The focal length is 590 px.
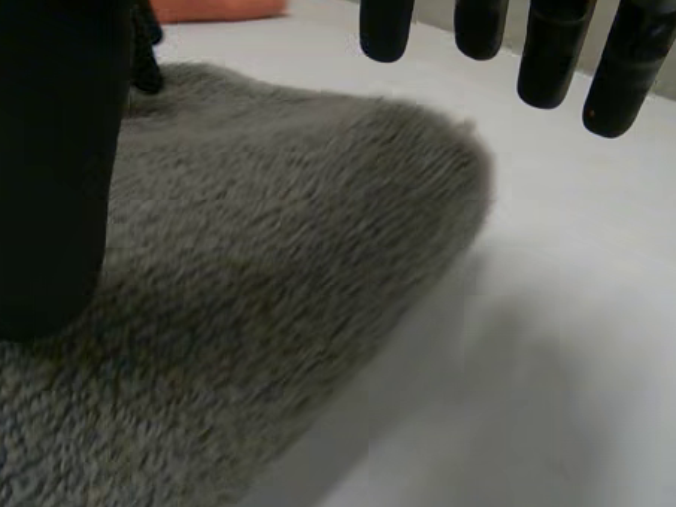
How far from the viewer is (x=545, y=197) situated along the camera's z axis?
32.2 centimetres

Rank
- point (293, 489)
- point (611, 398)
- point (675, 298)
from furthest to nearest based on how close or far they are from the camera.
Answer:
point (675, 298) → point (611, 398) → point (293, 489)

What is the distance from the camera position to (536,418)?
18.3 centimetres

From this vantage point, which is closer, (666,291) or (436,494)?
(436,494)

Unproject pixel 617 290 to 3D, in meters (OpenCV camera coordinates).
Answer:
(0.122, 0.016, 0.251)

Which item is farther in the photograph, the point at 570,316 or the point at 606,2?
the point at 606,2

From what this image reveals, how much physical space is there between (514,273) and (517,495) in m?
0.115

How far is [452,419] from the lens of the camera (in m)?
0.180

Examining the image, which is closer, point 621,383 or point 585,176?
point 621,383

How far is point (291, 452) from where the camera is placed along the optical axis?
0.164m

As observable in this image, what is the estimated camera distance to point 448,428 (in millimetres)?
177

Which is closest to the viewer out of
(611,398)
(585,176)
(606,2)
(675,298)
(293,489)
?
(293,489)

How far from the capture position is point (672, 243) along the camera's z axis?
0.965ft

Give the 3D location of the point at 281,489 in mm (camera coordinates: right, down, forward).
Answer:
(-15, 62, 154)

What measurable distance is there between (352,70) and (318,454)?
385 millimetres

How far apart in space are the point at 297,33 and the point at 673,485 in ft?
1.713

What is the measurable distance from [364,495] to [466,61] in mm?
509

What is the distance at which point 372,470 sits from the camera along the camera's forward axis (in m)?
0.161

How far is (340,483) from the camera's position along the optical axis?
0.156 meters

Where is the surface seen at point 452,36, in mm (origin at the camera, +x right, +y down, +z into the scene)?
(134, -252, 682)

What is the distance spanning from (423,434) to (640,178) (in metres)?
0.277

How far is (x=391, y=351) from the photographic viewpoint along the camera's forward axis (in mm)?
205

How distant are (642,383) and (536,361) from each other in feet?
0.124
